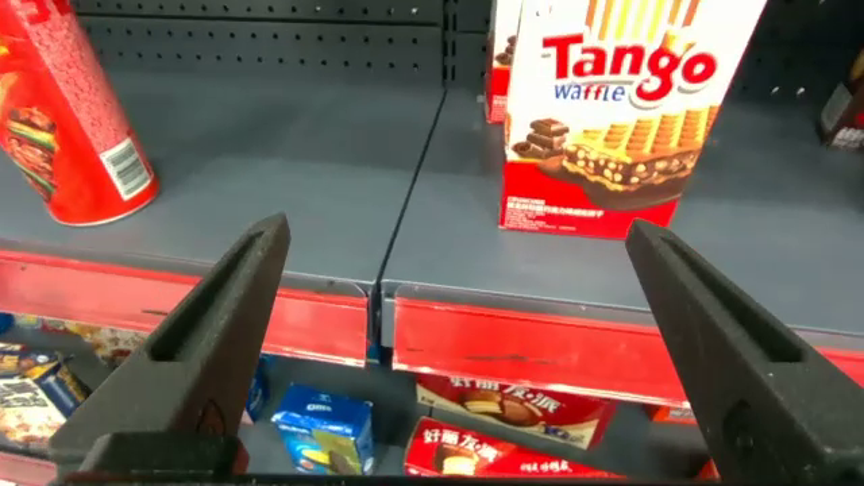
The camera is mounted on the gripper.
the barcode grasp width (inches):
0.8
the barcode distance from viewpoint (inches):
11.4
the barcode len (inches):
1.2
